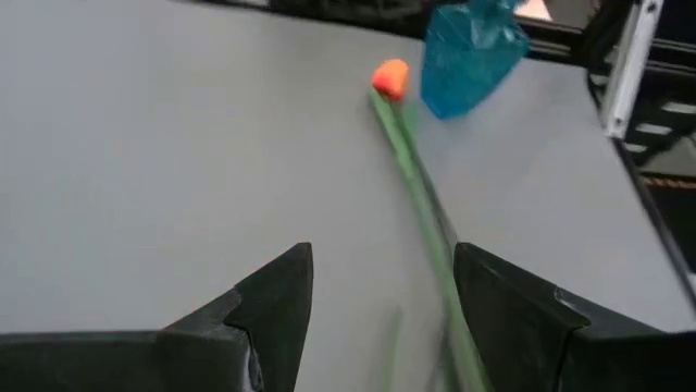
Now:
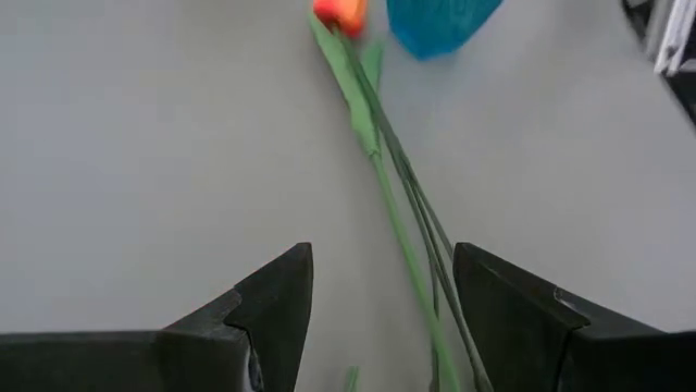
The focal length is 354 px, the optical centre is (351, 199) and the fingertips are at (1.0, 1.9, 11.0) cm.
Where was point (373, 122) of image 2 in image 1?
[411, 159]
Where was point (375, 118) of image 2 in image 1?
[413, 156]
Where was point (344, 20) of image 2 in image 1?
[393, 92]
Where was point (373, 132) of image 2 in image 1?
[411, 165]
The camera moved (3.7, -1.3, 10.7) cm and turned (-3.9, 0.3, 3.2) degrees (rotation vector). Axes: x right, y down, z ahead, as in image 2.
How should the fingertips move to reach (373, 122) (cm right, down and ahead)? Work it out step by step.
Same point in image 1: (411, 159)
Lens distortion: small
Without the rotation = (411, 159) rotated by (3.9, -0.3, -3.2) degrees = (407, 131)
Shift in x = 407 - 373 = 34 px
Pixels from centre = 407 - 351 = 56 px
Depth = (focal length * move right - pixels from centre * move ahead) / shift = (354 * 3.7 - 56 * 10.7) / 34 = (1309.8 - 599.2) / 34 = 710.6 / 34 = 20.9 cm
Right of the camera = (x - centre x) * depth / focal length = (373 - 351) * 20.9 / 354 = 1.3 cm
Down from the camera = (y - centre y) * depth / focal length = (122 - 199) * 20.9 / 354 = -4.5 cm
Offset = (right, down, depth) - fingertips = (1.3, -4.5, 20.9) - (1.0, 1.9, 11.0) = (0.3, -6.4, 9.9) cm
Between the fingers? no
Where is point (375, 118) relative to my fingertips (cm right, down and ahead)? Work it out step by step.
Same point in image 1: (413, 156)
Lens distortion: small
Without the rotation = (413, 156) rotated by (3.9, -0.3, -3.2) degrees = (409, 128)
Shift in x = 409 - 375 = 34 px
Pixels from centre = 409 - 351 = 58 px
Depth = (focal length * move right - pixels from centre * move ahead) / shift = (354 * 3.7 - 58 * 10.7) / 34 = (1309.8 - 620.6) / 34 = 689.2 / 34 = 20.3 cm
Right of the camera = (x - centre x) * depth / focal length = (375 - 351) * 20.3 / 354 = 1.4 cm
Down from the camera = (y - centre y) * depth / focal length = (118 - 199) * 20.3 / 354 = -4.6 cm
Offset = (right, down, depth) - fingertips = (1.4, -4.6, 20.3) - (1.0, 1.9, 11.0) = (0.4, -6.5, 9.3) cm
Between the fingers? no
